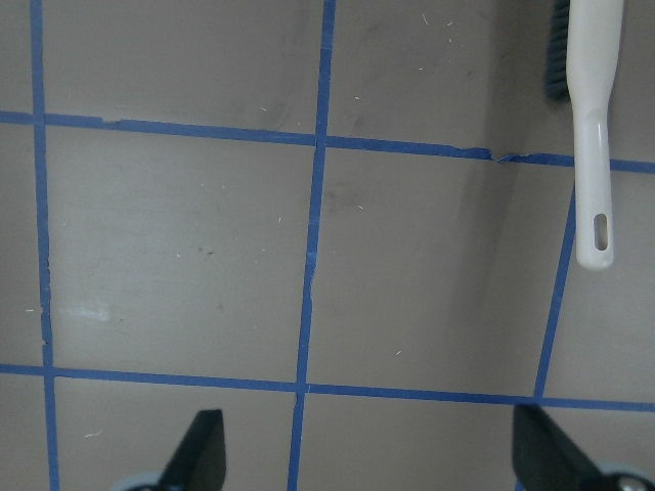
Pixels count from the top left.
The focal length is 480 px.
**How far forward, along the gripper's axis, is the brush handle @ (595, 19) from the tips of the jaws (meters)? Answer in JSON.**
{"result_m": 0.217}

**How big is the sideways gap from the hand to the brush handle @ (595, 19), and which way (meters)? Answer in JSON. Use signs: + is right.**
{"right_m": 0.184}

